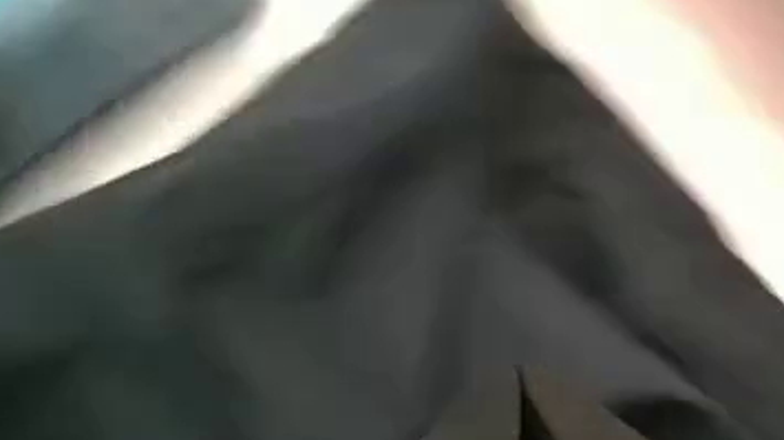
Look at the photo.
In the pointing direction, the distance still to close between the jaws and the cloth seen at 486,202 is 0.17 m.
